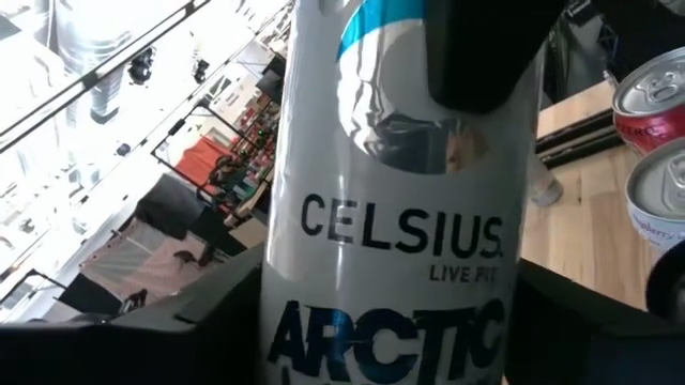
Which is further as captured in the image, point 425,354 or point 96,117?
point 96,117

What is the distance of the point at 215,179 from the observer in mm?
4032

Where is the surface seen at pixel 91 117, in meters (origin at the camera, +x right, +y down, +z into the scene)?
(-2.475, -0.765, 3.354)

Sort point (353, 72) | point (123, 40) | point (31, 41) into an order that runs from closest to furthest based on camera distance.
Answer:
1. point (353, 72)
2. point (31, 41)
3. point (123, 40)

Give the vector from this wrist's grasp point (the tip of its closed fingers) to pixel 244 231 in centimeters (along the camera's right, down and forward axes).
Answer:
(-116.1, 39.8, 388.0)

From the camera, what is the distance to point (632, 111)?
0.21 m

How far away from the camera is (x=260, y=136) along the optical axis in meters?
4.35

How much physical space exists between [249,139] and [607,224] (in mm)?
4188

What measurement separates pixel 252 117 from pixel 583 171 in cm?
423.7

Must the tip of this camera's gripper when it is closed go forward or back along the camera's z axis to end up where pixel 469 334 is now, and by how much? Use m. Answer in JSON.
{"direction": "back", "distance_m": 0.044}

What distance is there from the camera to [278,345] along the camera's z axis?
0.07 metres

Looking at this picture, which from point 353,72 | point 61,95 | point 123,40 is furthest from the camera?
point 123,40

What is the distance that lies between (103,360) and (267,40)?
5.10 metres

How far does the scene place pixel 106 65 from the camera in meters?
2.80

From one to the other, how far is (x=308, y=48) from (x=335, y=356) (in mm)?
59

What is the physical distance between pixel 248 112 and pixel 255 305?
459.5cm

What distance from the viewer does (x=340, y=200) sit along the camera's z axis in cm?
6.3

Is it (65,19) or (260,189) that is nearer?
(65,19)

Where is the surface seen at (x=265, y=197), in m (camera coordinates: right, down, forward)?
(-0.863, 0.022, 3.811)

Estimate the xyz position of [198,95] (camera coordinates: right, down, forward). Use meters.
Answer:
(-1.769, -1.208, 4.181)

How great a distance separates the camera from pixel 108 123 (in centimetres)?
350.7

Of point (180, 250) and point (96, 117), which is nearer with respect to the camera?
point (96, 117)

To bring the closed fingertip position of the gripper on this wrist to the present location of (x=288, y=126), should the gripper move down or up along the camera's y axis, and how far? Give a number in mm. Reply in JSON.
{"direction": "up", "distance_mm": 33}

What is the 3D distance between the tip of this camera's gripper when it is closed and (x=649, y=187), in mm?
163

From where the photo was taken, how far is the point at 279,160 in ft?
0.24

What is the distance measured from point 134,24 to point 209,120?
4.619 ft

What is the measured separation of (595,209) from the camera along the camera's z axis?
19.65 inches
